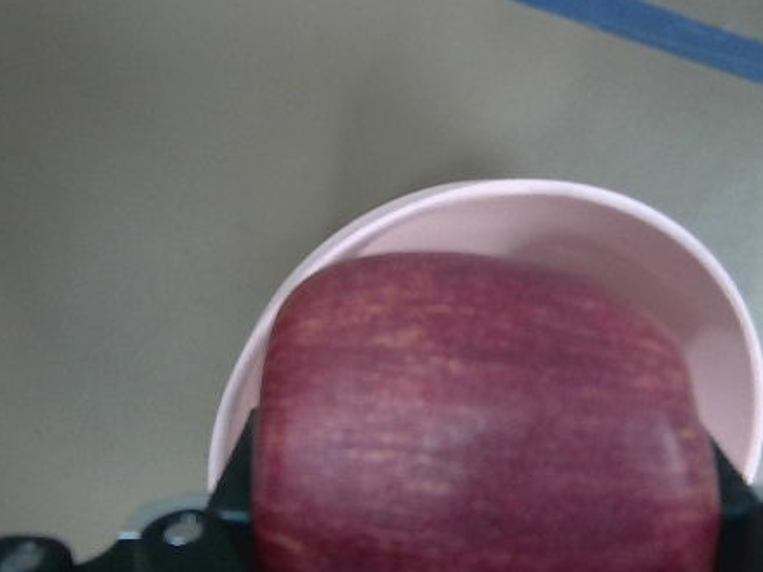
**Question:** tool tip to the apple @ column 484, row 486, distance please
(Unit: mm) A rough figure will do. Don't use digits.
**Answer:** fifty-three millimetres

